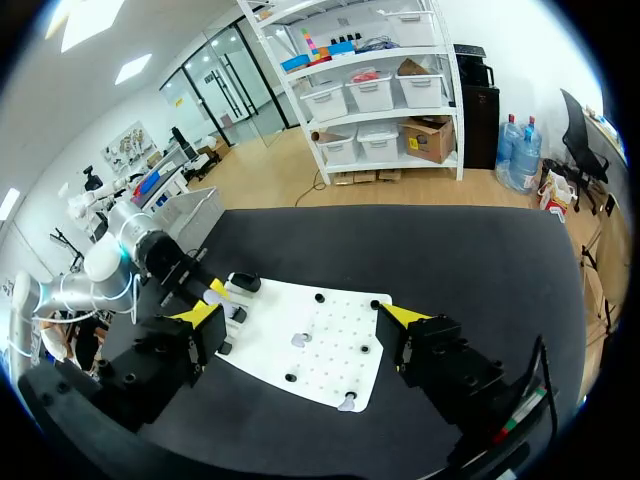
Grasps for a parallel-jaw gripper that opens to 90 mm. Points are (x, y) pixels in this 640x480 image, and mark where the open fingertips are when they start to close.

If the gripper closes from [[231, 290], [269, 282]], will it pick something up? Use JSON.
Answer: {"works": false, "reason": "blocked"}

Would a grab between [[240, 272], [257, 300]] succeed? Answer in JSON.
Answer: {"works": true}

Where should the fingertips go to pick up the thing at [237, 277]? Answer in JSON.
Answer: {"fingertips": [[253, 299], [258, 272]]}

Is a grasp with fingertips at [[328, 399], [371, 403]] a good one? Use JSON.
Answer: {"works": true}

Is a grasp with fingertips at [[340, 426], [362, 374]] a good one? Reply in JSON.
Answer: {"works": true}

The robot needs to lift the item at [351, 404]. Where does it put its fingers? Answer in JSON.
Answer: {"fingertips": [[335, 398], [366, 402]]}

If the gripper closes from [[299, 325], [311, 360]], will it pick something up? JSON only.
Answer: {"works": true}

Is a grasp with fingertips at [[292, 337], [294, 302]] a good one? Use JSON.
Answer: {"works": false, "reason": "misses"}

